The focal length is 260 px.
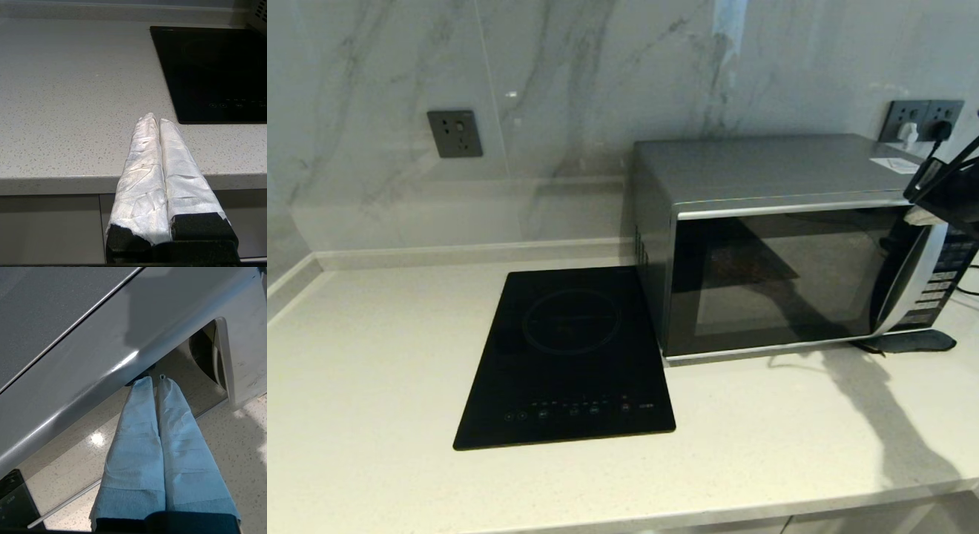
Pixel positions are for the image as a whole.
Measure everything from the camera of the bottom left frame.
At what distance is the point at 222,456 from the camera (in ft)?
1.127

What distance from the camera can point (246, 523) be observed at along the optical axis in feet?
1.074

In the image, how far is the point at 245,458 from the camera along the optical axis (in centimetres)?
33.4

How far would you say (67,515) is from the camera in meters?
0.419

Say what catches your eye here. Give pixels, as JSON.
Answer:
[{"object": "door", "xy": [93, 374]}]
